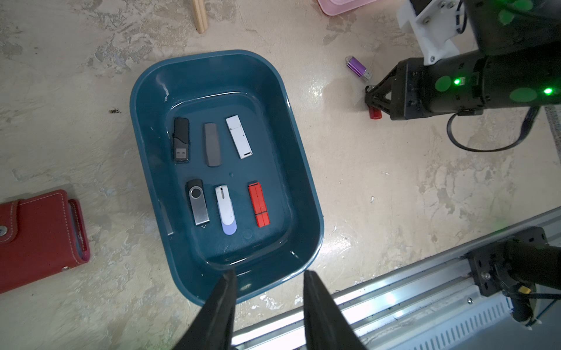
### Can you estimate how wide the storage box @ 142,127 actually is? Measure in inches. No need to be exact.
6 in

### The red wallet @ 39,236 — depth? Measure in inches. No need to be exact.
8 in

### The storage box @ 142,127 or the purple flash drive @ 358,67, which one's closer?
the storage box

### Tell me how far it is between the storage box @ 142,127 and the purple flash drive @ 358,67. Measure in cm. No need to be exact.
33 cm

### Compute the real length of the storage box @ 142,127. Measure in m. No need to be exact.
0.24 m

